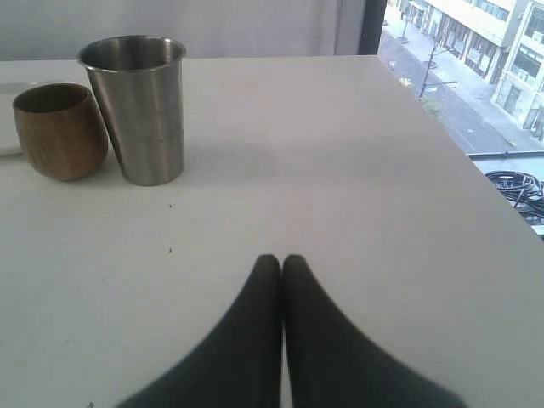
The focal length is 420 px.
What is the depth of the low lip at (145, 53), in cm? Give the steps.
Real span ≈ 9.0 cm
Edges: (77, 53), (185, 53)
Span in the image = 185 - 77 = 108 px
Depth = focal length · real span / span in the image = 420 · 9.0 / 108 = 35.0 cm
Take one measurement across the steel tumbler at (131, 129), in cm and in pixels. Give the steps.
Real span ≈ 13.6 cm
Edges: (131, 36), (131, 181)
Span in the image = 181 - 36 = 145 px
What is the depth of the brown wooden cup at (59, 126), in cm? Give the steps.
Real span ≈ 9.3 cm
Edges: (48, 85), (74, 179)
Span in the image = √((74 - 48)² + (179 - 85)²) = 98 px
Depth = focal length · real span / span in the image = 420 · 9.3 / 98 = 39.9 cm
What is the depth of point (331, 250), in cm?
35.6
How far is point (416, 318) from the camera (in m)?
0.303
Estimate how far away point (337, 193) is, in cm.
42.4
